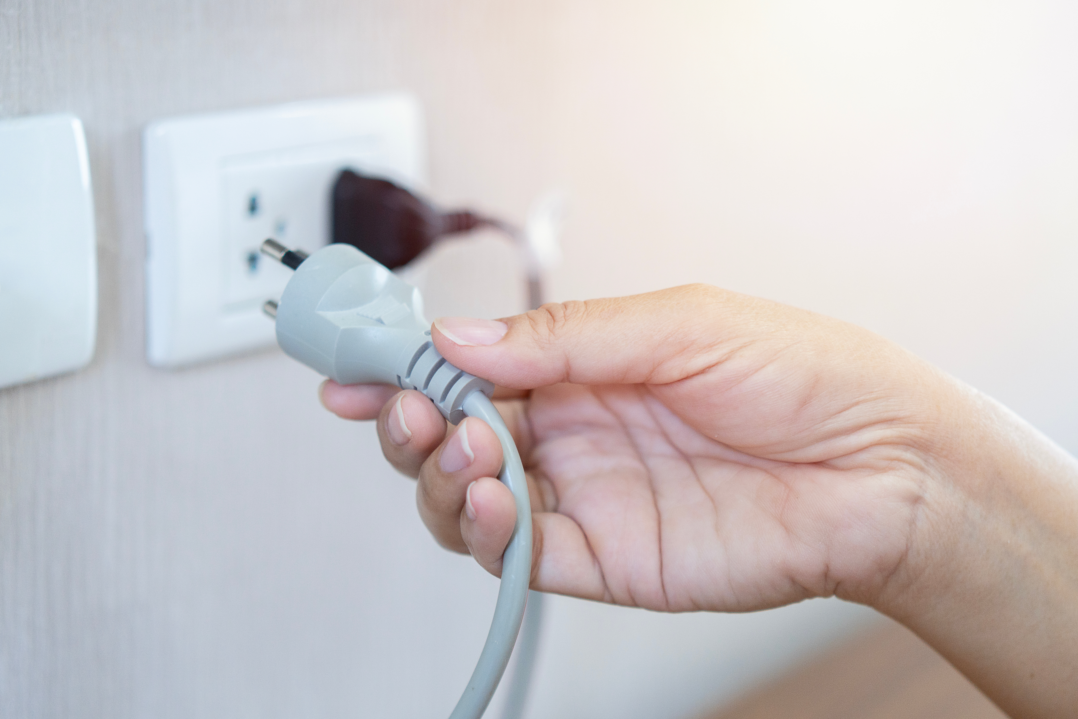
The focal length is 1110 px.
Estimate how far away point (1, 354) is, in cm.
27.9
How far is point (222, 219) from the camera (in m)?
0.314
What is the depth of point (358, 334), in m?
0.279
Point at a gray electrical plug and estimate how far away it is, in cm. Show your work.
Pixel: (363, 328)
Edge pixels: (262, 250), (488, 395)
Apparent size = √((488 − 262)² + (395 − 250)²) = 269 px
Physical size ≈ 6.8 cm
Depth = focal length × physical size / apparent size = 1110 × 6.8 / 269 = 28.1 cm
